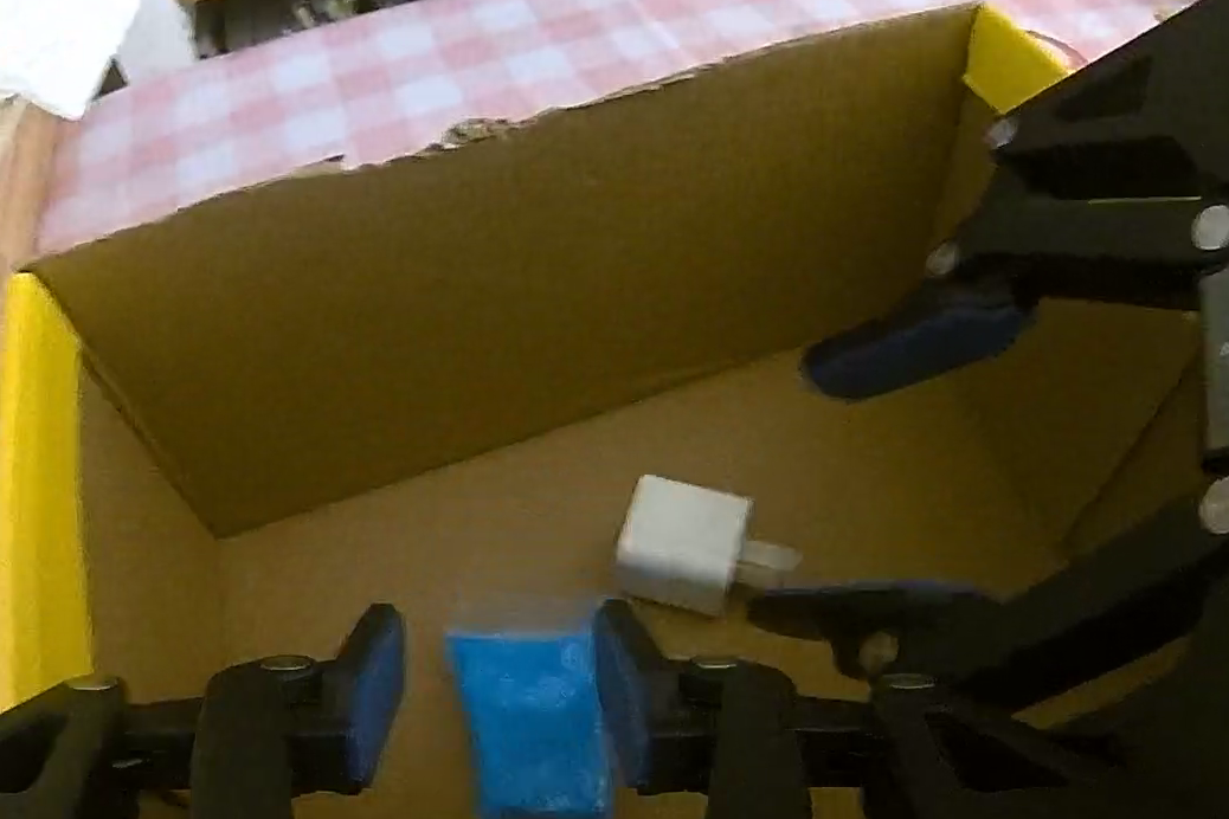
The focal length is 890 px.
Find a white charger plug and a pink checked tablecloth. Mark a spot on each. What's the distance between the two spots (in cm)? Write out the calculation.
White charger plug: at (684, 542), depth ≈ 20.8 cm
Pink checked tablecloth: at (619, 33), depth ≈ 39.5 cm
Difference in the image plane ≈ 21.3 cm
Depth difference = 39.5 - 20.8 = 18.7 cm
Total distance = √(difference in the image plane² + depth difference²) = √(21.3² + 18.7²) = 28.3 cm
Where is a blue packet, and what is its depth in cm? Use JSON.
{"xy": [531, 717], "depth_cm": 19.6}
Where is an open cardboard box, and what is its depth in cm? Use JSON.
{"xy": [451, 257], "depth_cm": 19.6}
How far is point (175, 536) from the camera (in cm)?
21.2
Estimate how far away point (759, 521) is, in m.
0.24
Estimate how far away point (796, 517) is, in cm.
23.9
